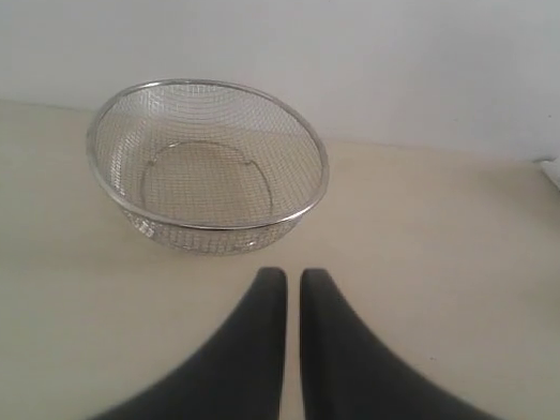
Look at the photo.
How much more remote from the camera is the spot at pixel column 308, row 175 than the spot at pixel column 315, row 346 in millimeters? Digits only.
403

What is the distance between the camera and the spot at pixel column 225, row 133 in millimeters? Digits only.
645

Find which of the spot at pixel column 45, row 176 and the spot at pixel column 469, row 84 lies farther from the camera.
spot at pixel column 469, row 84

the spot at pixel column 214, row 200 further from lens than the spot at pixel column 273, row 59
Return a boolean.
False

What distance is there between the spot at pixel column 469, row 84 and the spot at pixel column 214, row 200 in millimeters? Digits only.
355

Determine the distance from the spot at pixel column 315, row 346 to the spot at pixel column 273, row 59. [millimeters] Digits only.
594

